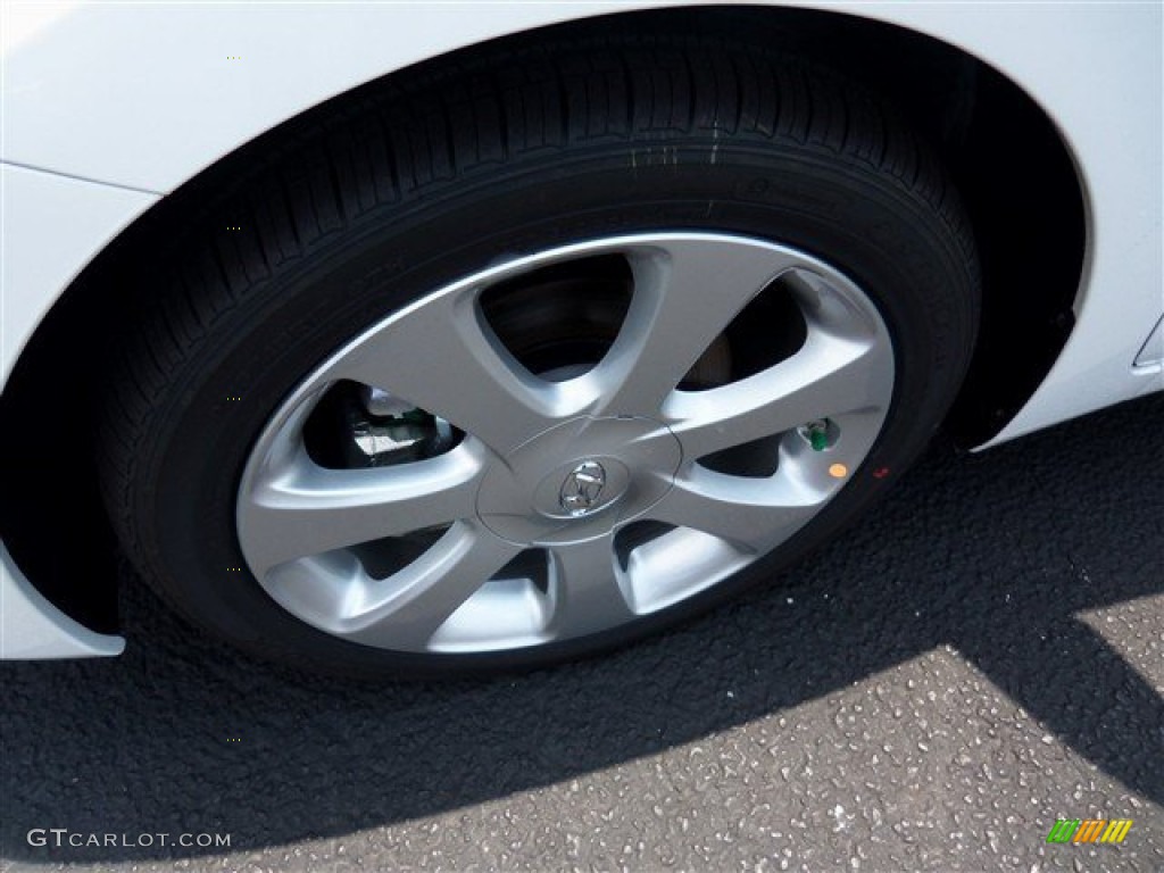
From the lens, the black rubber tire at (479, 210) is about 104.4 cm away.
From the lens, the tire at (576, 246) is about 108.4 cm away.
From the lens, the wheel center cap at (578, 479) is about 121.9 cm away.
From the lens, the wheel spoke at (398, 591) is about 126.4 cm away.
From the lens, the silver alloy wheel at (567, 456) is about 119.9 cm away.
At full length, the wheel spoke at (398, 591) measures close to 18.1 cm.
